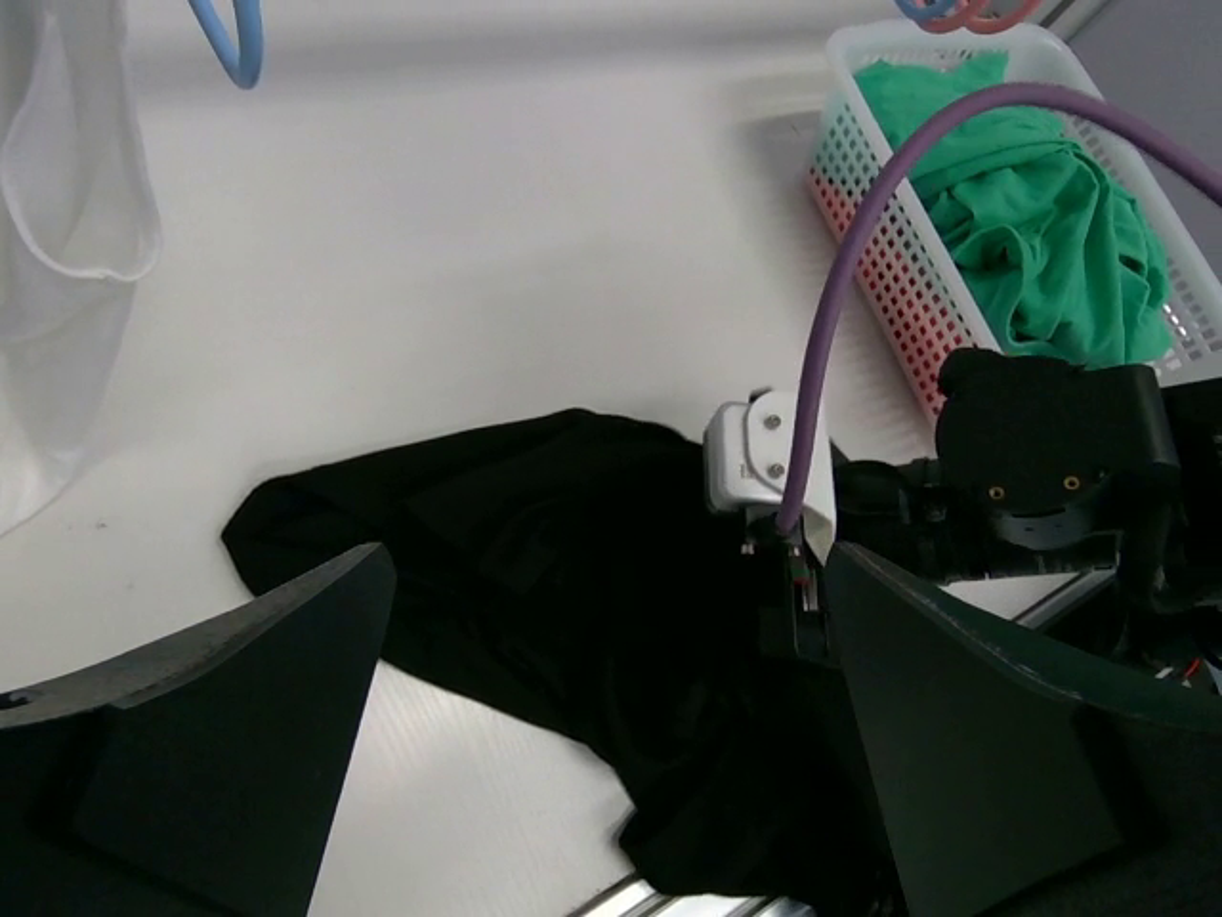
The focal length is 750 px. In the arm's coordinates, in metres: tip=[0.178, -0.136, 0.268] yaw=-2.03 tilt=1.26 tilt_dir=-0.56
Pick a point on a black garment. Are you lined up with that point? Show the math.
Black garment: at (575, 597)
Where the gripper would land, going straight down: (457, 676)
Gap right in the picture ≈ 0.058 m
Gap up in the picture ≈ 0.042 m
Picture right, in the arm's axes = (cos(yaw), sin(yaw)) = (cos(-2.03), sin(-2.03)) = (-0.443, -0.896)
Picture up, in the arm's axes = (-sin(yaw), cos(yaw)) = (0.896, -0.443)
Move = gap right × picture right + gap up × picture up = 0.058 × (-0.443, -0.896) + 0.042 × (0.896, -0.443) = (0.012, -0.071) m
Goal = tip + move = (0.178, -0.136) + (0.012, -0.071) = (0.190, -0.207) m
Length of the move = √(0.012² + (-0.071)²) = 0.072 m
Lined up (within 0.02 m)? 0.072 ≥ 0.02, so no
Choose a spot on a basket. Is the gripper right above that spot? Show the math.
Basket: at (923, 304)
Where the gripper would land, going straight down: (457, 676)
Gap right in the picture ≈ 0.287 m
Gap up in the picture ≈ 0.246 m
Picture right, in the arm's axes = (cos(yaw), sin(yaw)) = (cos(-2.03), sin(-2.03)) = (-0.443, -0.896)
Picture up, in the arm's axes = (-sin(yaw), cos(yaw)) = (0.896, -0.443)
Move = gap right × picture right + gap up × picture up = 0.287 × (-0.443, -0.896) + 0.246 × (0.896, -0.443) = (0.093, -0.366) m
Goal = tip + move = (0.178, -0.136) + (0.093, -0.366) = (0.271, -0.502) m
Length of the move = √(0.093² + (-0.366)²) = 0.378 m
Lined up (within 0.02 m)? 0.378 ≥ 0.02, so no
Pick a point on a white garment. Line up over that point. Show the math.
White garment: at (79, 220)
Where the gripper would land, going straight down: (457, 676)
Gap right in the picture ≈ -0.144 m
Gap up in the picture ≈ 0.117 m
Picture right, in the arm's axes = (cos(yaw), sin(yaw)) = (cos(-2.03), sin(-2.03)) = (-0.443, -0.896)
Picture up, in the arm's axes = (-sin(yaw), cos(yaw)) = (0.896, -0.443)
Move = gap right × picture right + gap up × picture up = -0.144 × (-0.443, -0.896) + 0.117 × (0.896, -0.443) = (0.169, 0.077) m
Goal = tip + move = (0.178, -0.136) + (0.169, 0.077) = (0.347, -0.059) m
Length of the move = √(0.169² + 0.077²) = 0.186 m
Already lined up (within 0.02 m)? 0.186 ≥ 0.02, so no
